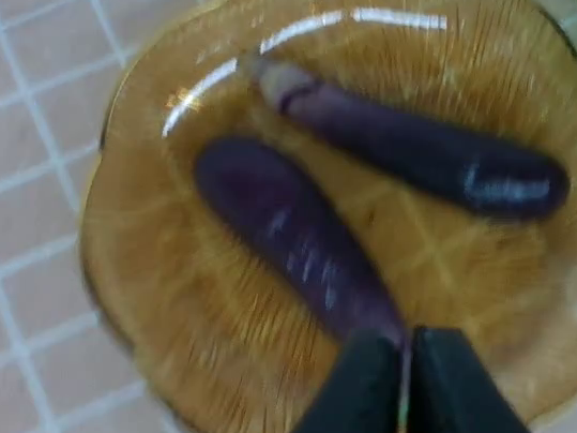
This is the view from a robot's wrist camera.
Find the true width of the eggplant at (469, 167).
2.8 centimeters.
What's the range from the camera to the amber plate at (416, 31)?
46.6 centimeters.
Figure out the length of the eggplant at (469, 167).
14.5 centimeters.
